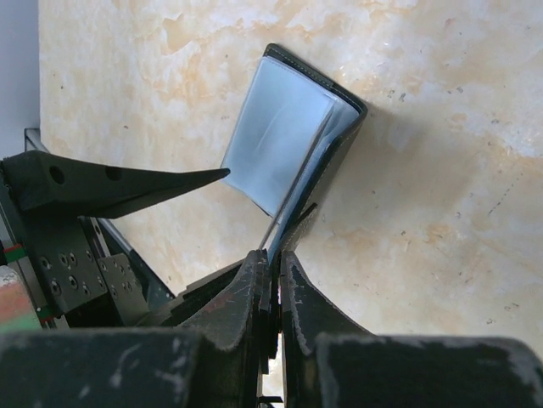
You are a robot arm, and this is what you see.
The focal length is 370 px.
Q1. quick q: the spot at pixel <165, 156> farther from cam than the spot at pixel <493, 54>? (yes/no)
A1. Yes.

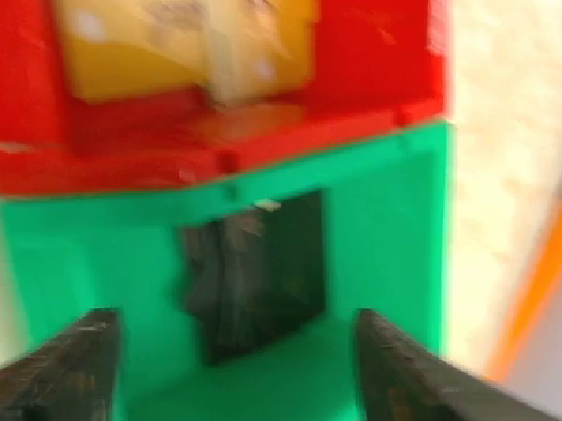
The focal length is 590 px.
Q2. quick q: the spot at pixel <141, 108> farther from cam than the spot at pixel <36, 361>? (yes/no)
A2. Yes.

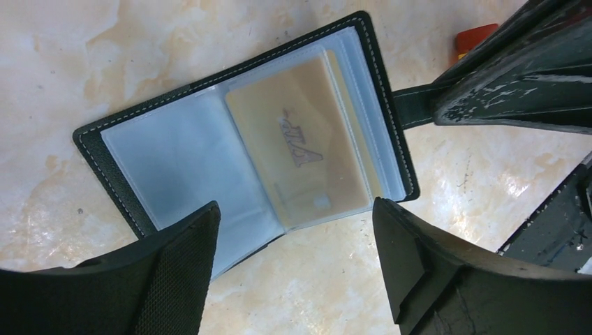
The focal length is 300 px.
Q3. quick q: the spot at pixel <233, 271> farther from cam than the spot at pixel <75, 316>? (yes/no)
A3. Yes.

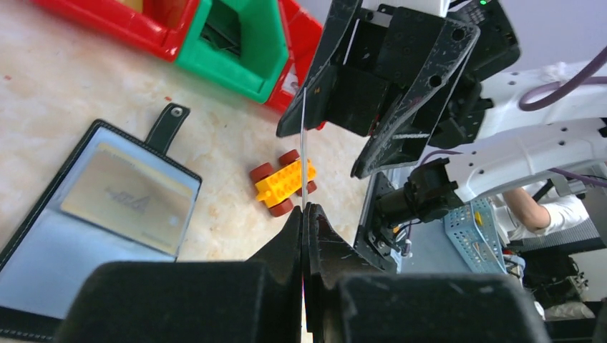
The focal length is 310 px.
Q4. quick q: the spot at pixel <580, 134> farther from cam than the spot at pixel <439, 261>? (yes/no)
A4. No.

